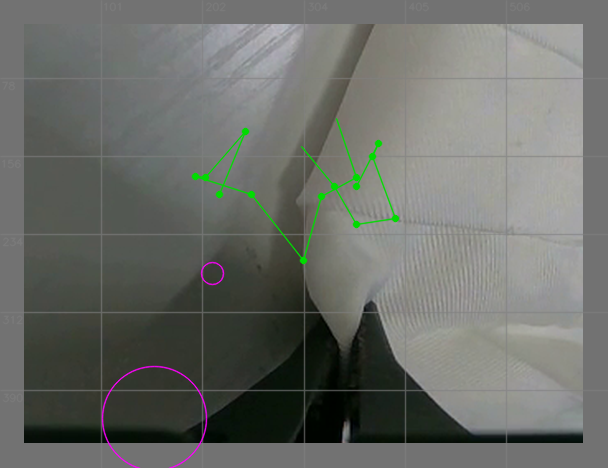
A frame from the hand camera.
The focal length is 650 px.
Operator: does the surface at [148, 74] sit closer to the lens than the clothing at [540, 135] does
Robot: Yep.
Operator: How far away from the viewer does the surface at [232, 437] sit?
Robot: 7.6 cm, roughly.
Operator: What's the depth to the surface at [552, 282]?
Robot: Roughly 18.0 cm.
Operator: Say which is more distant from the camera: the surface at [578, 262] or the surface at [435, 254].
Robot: That would be the surface at [578, 262].
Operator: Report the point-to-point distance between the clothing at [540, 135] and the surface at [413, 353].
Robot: Around 6.4 cm, point to point.
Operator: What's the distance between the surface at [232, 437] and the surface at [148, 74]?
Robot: My estimate is 5.5 cm.
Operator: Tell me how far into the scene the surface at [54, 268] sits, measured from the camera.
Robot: The surface at [54, 268] sits about 10.2 cm away.
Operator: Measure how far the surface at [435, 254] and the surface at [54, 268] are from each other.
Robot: 8.1 cm or so.
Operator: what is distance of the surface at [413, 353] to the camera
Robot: Somewhere near 15.9 cm.
